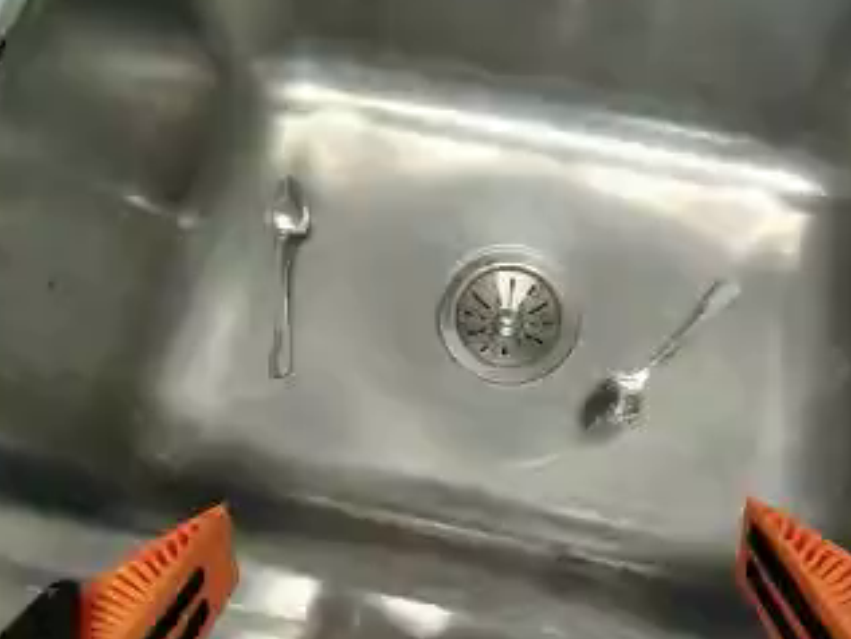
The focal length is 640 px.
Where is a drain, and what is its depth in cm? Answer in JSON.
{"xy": [506, 326], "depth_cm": 51.1}
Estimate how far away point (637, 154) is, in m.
0.530
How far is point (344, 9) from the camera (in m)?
0.484
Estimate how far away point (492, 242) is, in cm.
52.4
